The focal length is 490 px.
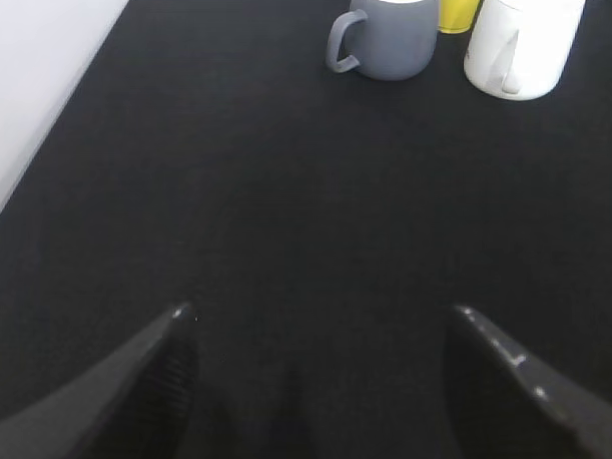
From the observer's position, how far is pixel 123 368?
8.2 cm

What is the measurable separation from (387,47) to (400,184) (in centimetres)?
14.7

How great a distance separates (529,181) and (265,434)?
0.27 meters

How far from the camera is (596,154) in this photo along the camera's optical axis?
403mm

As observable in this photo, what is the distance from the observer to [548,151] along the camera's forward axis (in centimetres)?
40.6

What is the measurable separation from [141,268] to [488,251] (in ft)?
0.78

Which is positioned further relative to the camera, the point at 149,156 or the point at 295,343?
the point at 149,156

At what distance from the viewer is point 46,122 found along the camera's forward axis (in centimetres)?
45.4

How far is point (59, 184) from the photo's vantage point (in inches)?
15.22

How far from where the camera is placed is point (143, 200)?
1.230 ft

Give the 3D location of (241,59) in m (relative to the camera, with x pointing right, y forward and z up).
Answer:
(-0.065, 0.498, 0.173)

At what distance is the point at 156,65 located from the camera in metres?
0.49

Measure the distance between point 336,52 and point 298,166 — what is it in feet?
0.43

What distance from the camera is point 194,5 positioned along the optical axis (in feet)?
1.87

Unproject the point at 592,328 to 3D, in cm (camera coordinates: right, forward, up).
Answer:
(17.4, 30.5, -6.0)

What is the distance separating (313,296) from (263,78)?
0.819 feet

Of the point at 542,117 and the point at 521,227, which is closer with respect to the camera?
the point at 521,227

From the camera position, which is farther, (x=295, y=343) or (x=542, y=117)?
(x=542, y=117)

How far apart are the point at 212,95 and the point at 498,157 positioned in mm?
260

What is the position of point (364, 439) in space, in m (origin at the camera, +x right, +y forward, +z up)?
(0.031, 0.266, -0.110)

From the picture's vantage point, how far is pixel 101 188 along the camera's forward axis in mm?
383
